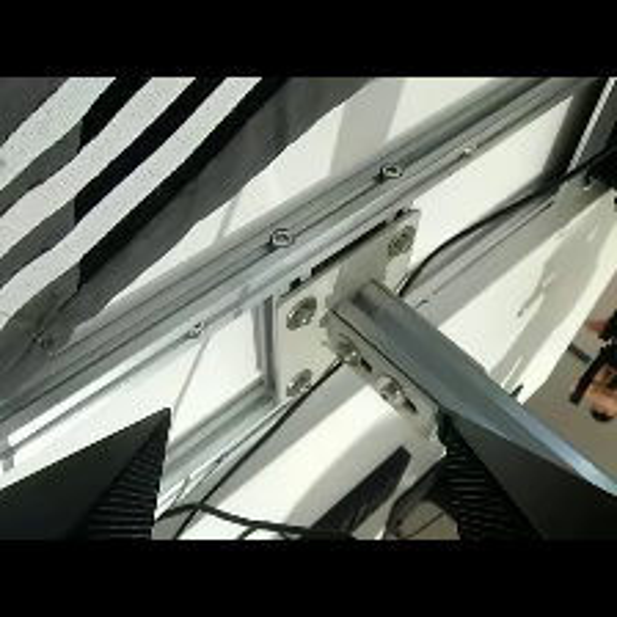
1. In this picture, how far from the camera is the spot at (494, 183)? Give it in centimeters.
38.9
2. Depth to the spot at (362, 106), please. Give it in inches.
10.4
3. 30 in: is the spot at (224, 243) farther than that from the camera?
no
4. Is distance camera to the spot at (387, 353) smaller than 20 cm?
no
